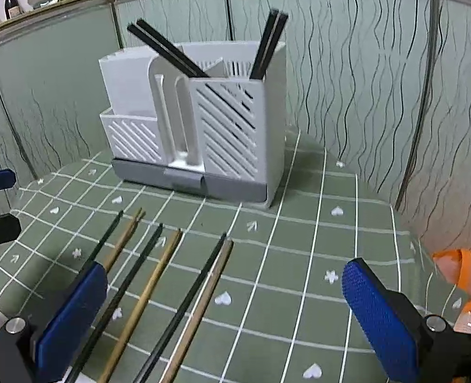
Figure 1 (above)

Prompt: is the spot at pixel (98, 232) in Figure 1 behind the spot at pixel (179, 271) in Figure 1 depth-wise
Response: Yes.

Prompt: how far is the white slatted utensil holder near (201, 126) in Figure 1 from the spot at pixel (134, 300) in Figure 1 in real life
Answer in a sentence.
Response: The white slatted utensil holder near (201, 126) in Figure 1 lies at a distance from the spot at pixel (134, 300) in Figure 1 of about 0.198 m.

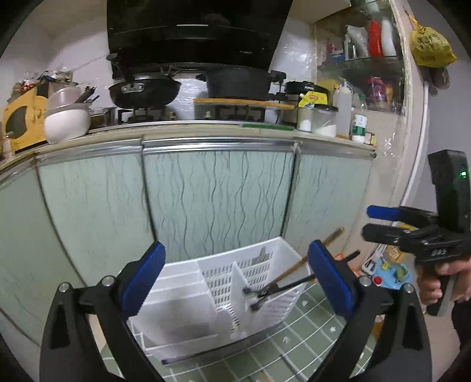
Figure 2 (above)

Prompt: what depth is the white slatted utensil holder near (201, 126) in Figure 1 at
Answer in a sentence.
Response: Measured from the camera, the white slatted utensil holder near (201, 126) in Figure 1 is 0.314 m away.

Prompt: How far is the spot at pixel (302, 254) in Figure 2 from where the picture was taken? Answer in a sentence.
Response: The spot at pixel (302, 254) in Figure 2 lies at roughly 0.721 m from the camera.

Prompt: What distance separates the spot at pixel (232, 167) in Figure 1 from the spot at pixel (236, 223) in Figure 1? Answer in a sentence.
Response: In the real scene, the spot at pixel (232, 167) in Figure 1 and the spot at pixel (236, 223) in Figure 1 are separated by 0.065 m, point to point.

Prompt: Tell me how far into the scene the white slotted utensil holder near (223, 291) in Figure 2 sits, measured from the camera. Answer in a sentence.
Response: The depth of the white slotted utensil holder near (223, 291) in Figure 2 is 0.271 m.

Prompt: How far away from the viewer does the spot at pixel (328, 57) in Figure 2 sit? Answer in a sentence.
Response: The z-distance from the camera to the spot at pixel (328, 57) in Figure 2 is 0.787 m.

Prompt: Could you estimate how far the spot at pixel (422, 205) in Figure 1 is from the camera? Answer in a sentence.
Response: The spot at pixel (422, 205) in Figure 1 appears at a camera distance of 0.575 m.

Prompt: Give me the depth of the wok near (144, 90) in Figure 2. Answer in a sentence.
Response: In camera coordinates, the wok near (144, 90) in Figure 2 has a depth of 0.510 m.

